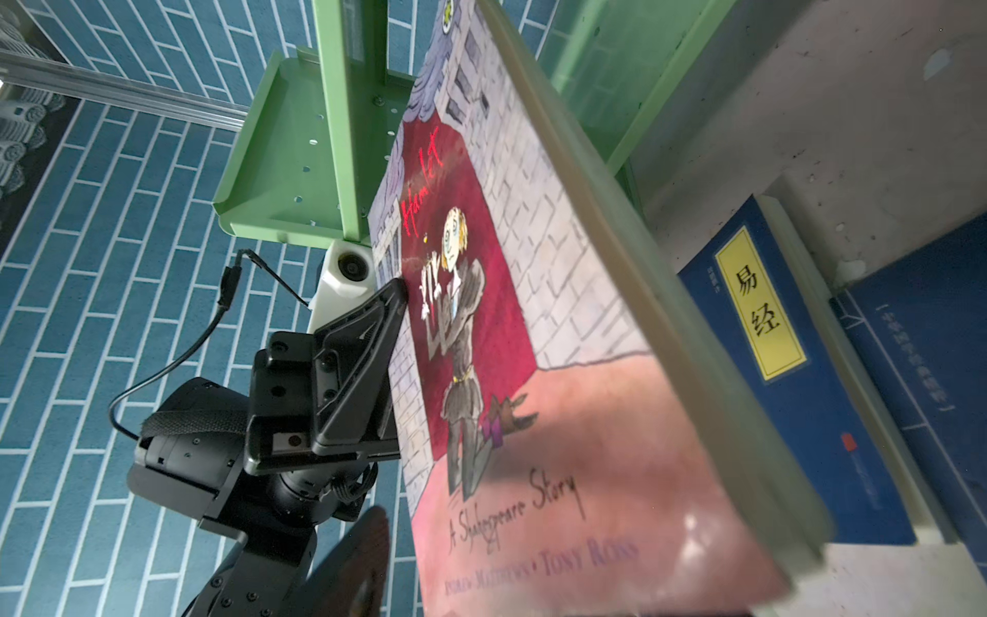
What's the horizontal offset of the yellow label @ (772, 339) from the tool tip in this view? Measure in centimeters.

right 16.5

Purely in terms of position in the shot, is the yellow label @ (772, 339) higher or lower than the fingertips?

higher

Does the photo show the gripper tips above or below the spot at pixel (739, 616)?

above

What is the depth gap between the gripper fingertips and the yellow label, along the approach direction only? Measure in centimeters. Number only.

12.0

